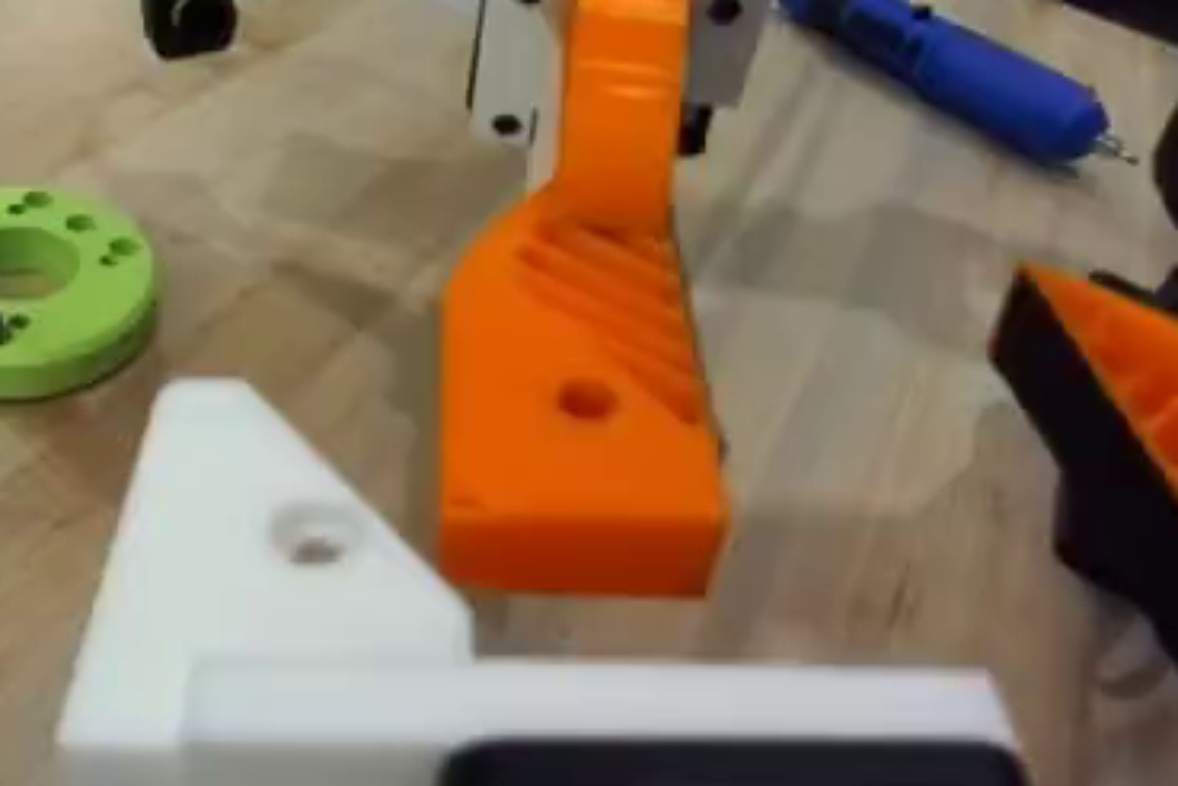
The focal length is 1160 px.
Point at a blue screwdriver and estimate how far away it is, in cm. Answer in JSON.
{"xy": [1032, 110], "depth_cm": 62.5}
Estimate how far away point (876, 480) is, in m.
0.415
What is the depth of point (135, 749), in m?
0.104
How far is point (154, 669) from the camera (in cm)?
12.9
